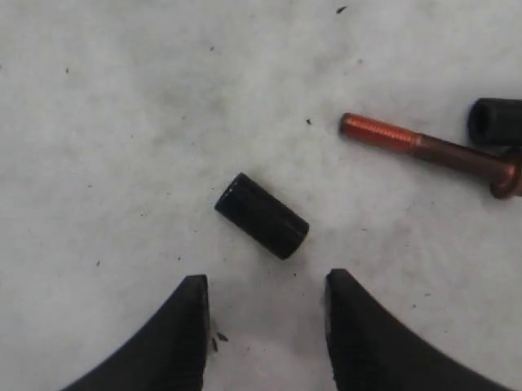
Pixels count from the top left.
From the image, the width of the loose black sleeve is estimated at 1.7cm.
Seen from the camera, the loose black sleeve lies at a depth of 14.5cm.
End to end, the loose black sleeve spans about 3.4cm.
